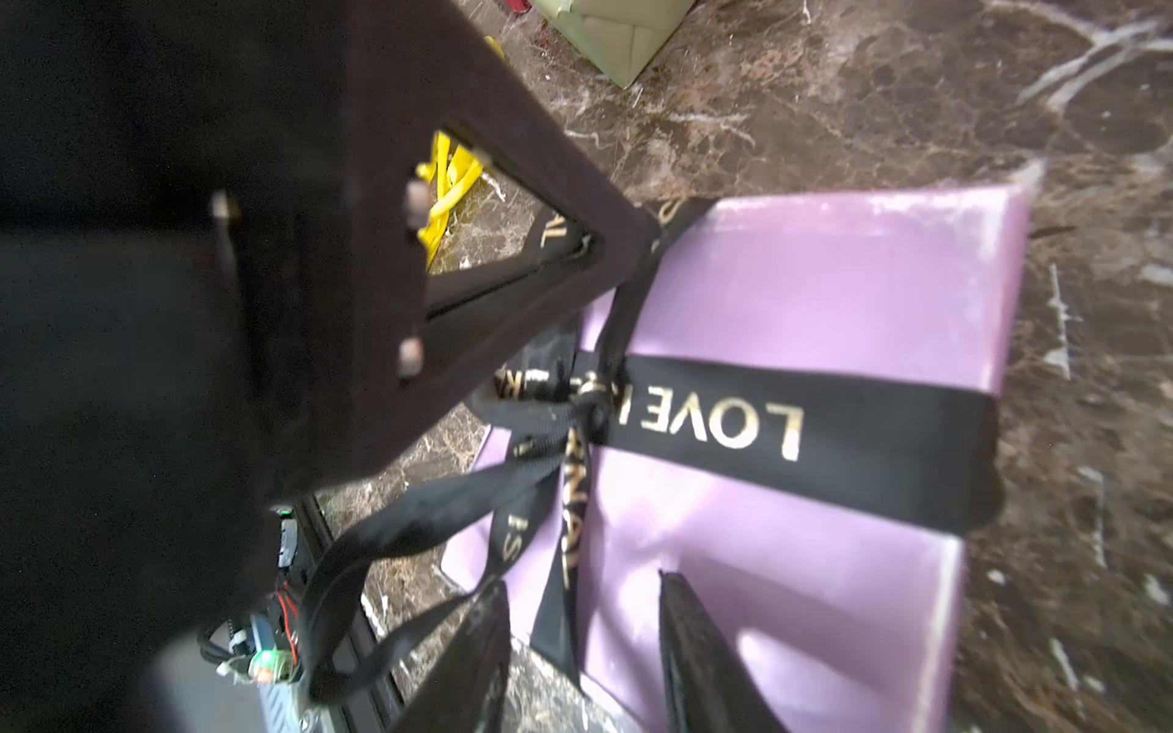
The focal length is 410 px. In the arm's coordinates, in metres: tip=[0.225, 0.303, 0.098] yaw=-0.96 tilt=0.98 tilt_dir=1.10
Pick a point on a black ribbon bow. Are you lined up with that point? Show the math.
Black ribbon bow: at (717, 421)
Going straight down, the gripper lands at: (615, 590)
Offset right in the picture ~ 0.032 m
Offset up in the picture ~ 0.036 m
Picture right, in the arm's axes = (cos(yaw), sin(yaw)) = (cos(-0.96), sin(-0.96)) = (0.574, -0.819)
Picture up, in the arm's axes = (-sin(yaw), cos(yaw)) = (0.819, 0.574)
Move = offset right * picture right + offset up * picture up = 0.032 * (0.574, -0.819) + 0.036 * (0.819, 0.574) = (0.048, -0.006) m
New position = tip + move = (0.225, 0.303) + (0.048, -0.006) = (0.273, 0.297) m
Distance to move = sqrt(0.048**2 + (-0.006)**2) = 0.048 m
Lined up (within 0.02 m)? 0.048 >= 0.02, so no
